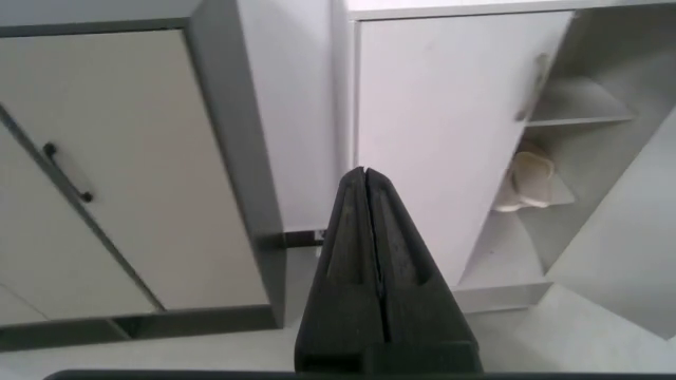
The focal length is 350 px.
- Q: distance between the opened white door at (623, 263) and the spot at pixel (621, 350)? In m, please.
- 0.331 m.
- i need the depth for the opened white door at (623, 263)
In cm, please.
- 71.0 cm.
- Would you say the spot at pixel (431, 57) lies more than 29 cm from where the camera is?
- Yep.
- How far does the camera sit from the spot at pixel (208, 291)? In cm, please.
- 74.6 cm.
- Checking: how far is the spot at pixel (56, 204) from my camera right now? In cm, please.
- 53.2 cm.
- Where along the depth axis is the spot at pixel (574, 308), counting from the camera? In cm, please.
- 94.7 cm.
